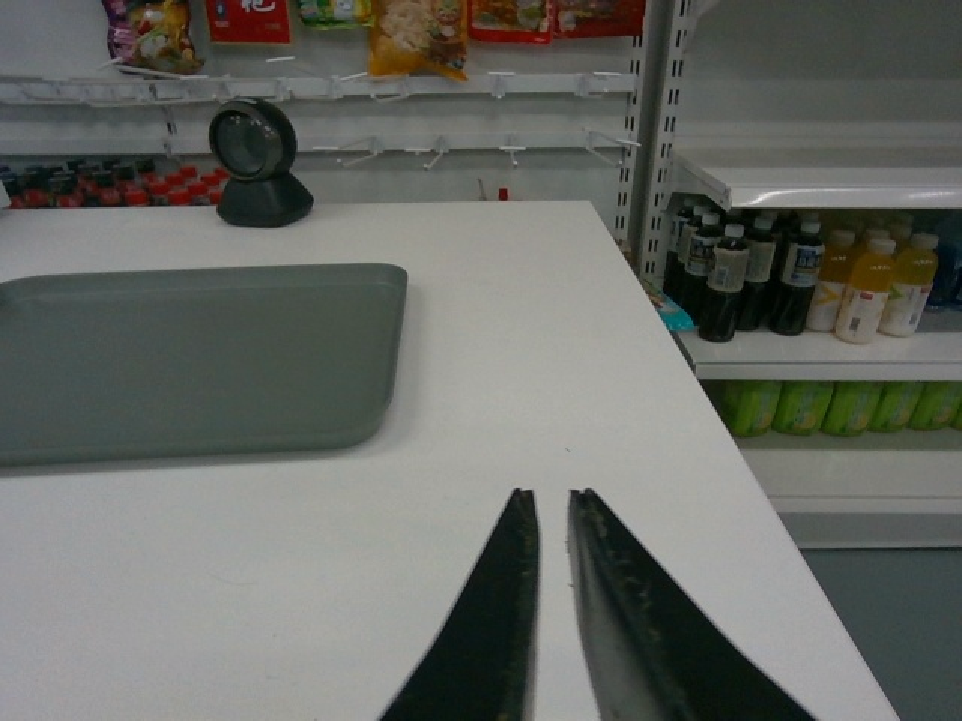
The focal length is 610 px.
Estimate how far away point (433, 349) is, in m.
0.442
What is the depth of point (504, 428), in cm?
35.7
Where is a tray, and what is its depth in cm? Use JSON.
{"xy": [295, 379], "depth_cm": 40.0}
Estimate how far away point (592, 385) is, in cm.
40.1
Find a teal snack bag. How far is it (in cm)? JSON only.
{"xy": [803, 401], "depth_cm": 123.4}
